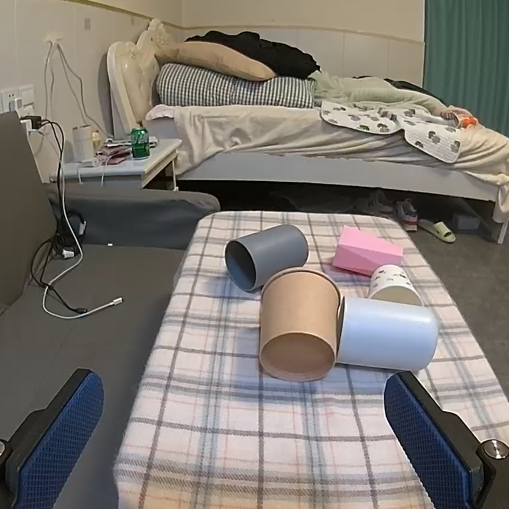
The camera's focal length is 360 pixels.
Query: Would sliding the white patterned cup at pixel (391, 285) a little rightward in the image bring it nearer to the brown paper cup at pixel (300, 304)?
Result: no
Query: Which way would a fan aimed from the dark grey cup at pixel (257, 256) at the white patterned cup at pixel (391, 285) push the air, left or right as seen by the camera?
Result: right
